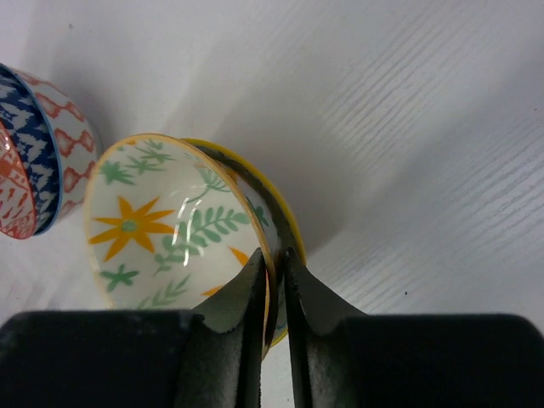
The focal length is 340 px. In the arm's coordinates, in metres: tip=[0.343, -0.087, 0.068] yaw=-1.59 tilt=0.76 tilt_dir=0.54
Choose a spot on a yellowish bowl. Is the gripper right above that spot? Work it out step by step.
Yellowish bowl: pixel (276, 213)
Spot straight below the gripper: (284, 243)
Error right in the picture ≈ -0.003 m
Error up in the picture ≈ 0.014 m
Picture right, in the arm's axes = (cos(yaw), sin(yaw)) = (cos(-1.59), sin(-1.59)) = (-0.019, -1.000)
Picture up, in the arm's axes = (-sin(yaw), cos(yaw)) = (1.000, -0.019)
Move = error right · picture right + error up · picture up = -0.003 · (-0.019, -1.000) + 0.014 · (1.000, -0.019) = (0.014, 0.003) m
Target = tip + move = (0.343, -0.087) + (0.014, 0.003) = (0.357, -0.084) m
Distance to move = √(0.014² + 0.003²) = 0.014 m
Lined up (within 0.02 m)? 0.014 < 0.02, so yes
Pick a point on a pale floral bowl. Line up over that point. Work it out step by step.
Pale floral bowl: pixel (162, 224)
Spot straight below the gripper: (284, 243)
Error right in the picture ≈ -0.086 m
Error up in the picture ≈ -0.006 m (as if seen from straight overhead; perspective puts the point's pixel above the landing spot)
Picture right, in the arm's axes = (cos(yaw), sin(yaw)) = (cos(-1.59), sin(-1.59)) = (-0.019, -1.000)
Picture up, in the arm's axes = (-sin(yaw), cos(yaw)) = (1.000, -0.019)
Move = error right · picture right + error up · picture up = -0.086 · (-0.019, -1.000) + (-0.006) · (1.000, -0.019) = (-0.004, 0.086) m
Target = tip + move = (0.343, -0.087) + (-0.004, 0.086) = (0.339, -0.001) m
Distance to move = √((-0.004)² + 0.086²) = 0.086 m
Lined up already (within 0.02 m)? 0.086 ≥ 0.02, so no
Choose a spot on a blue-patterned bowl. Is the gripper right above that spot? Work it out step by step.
Blue-patterned bowl: pixel (21, 127)
Spot straight below the gripper: (284, 243)
Error right in the picture ≈ -0.148 m
Error up in the picture ≈ 0.052 m
Picture right, in the arm's axes = (cos(yaw), sin(yaw)) = (cos(-1.59), sin(-1.59)) = (-0.019, -1.000)
Picture up, in the arm's axes = (-sin(yaw), cos(yaw)) = (1.000, -0.019)
Move = error right · picture right + error up · picture up = -0.148 · (-0.019, -1.000) + 0.052 · (1.000, -0.019) = (0.055, 0.147) m
Target = tip + move = (0.343, -0.087) + (0.055, 0.147) = (0.398, 0.060) m
Distance to move = √(0.055² + 0.147²) = 0.157 m
Lined up (within 0.02 m)? 0.157 ≥ 0.02, so no
